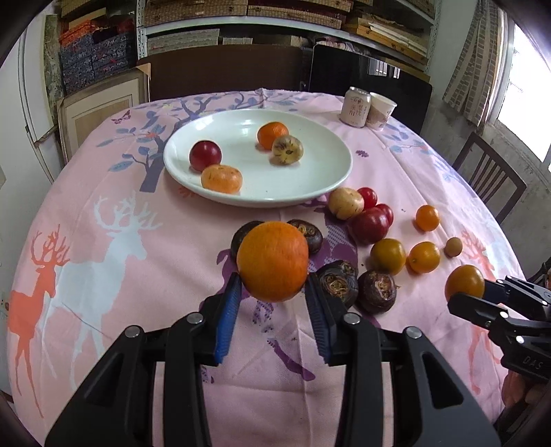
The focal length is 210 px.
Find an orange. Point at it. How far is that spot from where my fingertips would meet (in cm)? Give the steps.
Where the fingertips would meet: at (272, 281), depth ~ 13.1 cm
Orange: at (272, 255), depth ~ 10.0 cm
Ahead = object depth - fingertip depth = 10.0 - 13.1 = -3.1 cm
Right of the fingertips ~ 0.0 cm
Down from the fingertips ~ -2.1 cm
Straight-line distance = sqrt(ahead**2 + right**2 + down**2) = sqrt((-3.1)**2 + 0.0**2 + (-2.1)**2) = 3.7 cm
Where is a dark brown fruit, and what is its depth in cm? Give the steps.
Location: (310, 231)
Edges: (298, 219), (319, 250)
Span in pixels = sqrt((319 - 298)**2 + (250 - 219)**2) = 37 px
True span ~ 3.5 cm
Depth = focal length * true span / span in pixels = 210 * 3.5 / 37 = 19.9 cm
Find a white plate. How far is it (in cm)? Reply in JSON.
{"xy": [324, 166], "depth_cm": 28.2}
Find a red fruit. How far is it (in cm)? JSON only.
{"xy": [205, 154], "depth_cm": 23.4}
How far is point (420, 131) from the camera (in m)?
1.208
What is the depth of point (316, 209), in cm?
23.7
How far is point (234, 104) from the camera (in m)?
0.441
